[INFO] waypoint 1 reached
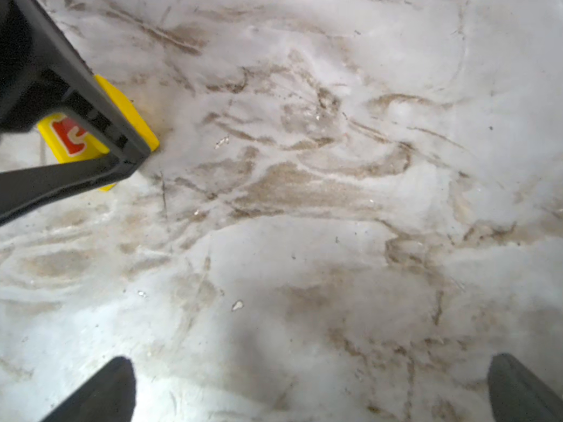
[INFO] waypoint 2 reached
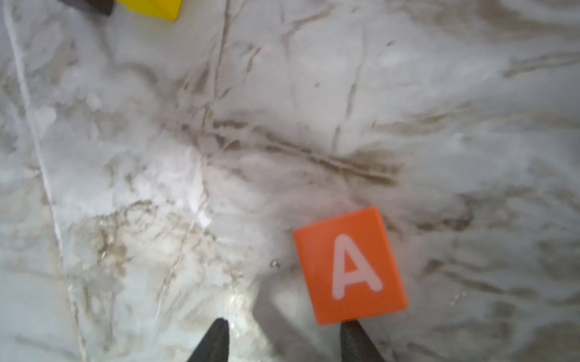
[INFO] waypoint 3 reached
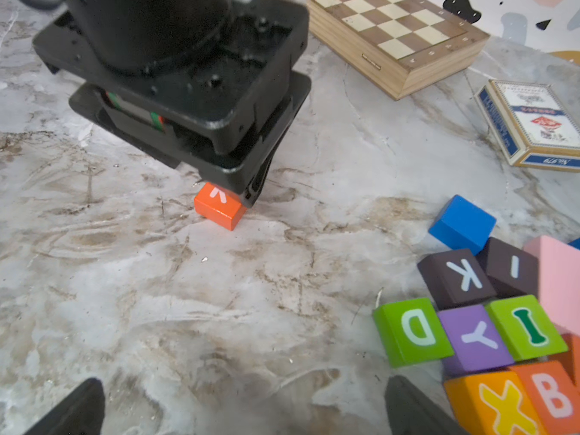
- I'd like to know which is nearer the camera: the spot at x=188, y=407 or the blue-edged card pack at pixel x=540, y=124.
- The spot at x=188, y=407
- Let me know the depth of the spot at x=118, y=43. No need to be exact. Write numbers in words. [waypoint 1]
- Seventeen centimetres
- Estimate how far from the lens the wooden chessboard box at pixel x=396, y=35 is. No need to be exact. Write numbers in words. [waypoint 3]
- Thirty-one centimetres
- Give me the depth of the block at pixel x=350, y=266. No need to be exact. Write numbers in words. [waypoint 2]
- Eight centimetres
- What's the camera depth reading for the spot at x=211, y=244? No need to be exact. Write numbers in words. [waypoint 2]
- Twelve centimetres
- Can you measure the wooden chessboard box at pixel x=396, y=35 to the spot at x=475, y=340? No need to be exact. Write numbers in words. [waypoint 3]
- Twenty-seven centimetres
